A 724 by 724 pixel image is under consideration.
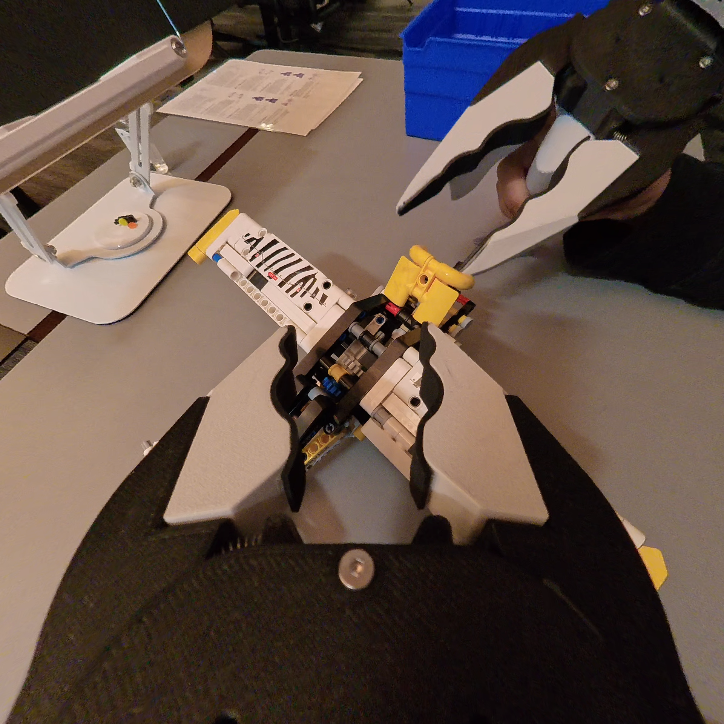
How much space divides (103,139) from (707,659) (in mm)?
2988

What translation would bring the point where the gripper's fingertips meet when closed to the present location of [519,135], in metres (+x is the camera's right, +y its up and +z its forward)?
(0.088, 0.112, 0.017)

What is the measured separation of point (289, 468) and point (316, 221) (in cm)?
33.9

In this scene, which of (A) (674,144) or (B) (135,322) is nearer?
(A) (674,144)

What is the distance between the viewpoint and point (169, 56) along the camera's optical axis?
24.0 centimetres

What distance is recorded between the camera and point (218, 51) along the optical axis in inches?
92.40

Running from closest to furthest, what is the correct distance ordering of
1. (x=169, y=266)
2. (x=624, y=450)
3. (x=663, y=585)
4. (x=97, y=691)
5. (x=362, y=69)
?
1. (x=97, y=691)
2. (x=663, y=585)
3. (x=624, y=450)
4. (x=169, y=266)
5. (x=362, y=69)

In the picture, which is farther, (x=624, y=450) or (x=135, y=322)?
(x=135, y=322)

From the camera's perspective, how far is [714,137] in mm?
1542

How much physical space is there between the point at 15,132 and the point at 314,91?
1.552 ft

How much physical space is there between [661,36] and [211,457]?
26.9cm

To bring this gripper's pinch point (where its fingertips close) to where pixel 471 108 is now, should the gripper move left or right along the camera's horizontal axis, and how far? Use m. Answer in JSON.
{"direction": "right", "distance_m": 0.059}

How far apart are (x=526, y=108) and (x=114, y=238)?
0.401 meters

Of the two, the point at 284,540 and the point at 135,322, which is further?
the point at 135,322

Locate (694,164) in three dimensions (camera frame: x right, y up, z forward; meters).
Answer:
(0.232, 0.138, 0.212)

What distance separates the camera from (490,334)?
10.50 inches

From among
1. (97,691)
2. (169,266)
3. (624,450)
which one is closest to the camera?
(97,691)

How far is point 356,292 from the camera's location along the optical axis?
29.7cm

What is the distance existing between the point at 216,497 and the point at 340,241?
0.314m

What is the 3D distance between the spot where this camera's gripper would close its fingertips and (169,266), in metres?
0.278

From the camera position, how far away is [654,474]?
0.676 feet

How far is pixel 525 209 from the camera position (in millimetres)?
155

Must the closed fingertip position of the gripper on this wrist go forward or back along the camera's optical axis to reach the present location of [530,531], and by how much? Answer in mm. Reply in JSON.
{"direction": "back", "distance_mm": 93}

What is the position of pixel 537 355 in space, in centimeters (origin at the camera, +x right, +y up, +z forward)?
(14.7, 0.6, 25.4)

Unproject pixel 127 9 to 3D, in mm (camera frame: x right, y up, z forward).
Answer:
(-176, 264, 228)

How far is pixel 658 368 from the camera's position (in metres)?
0.242

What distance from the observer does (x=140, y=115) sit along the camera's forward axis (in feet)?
0.959
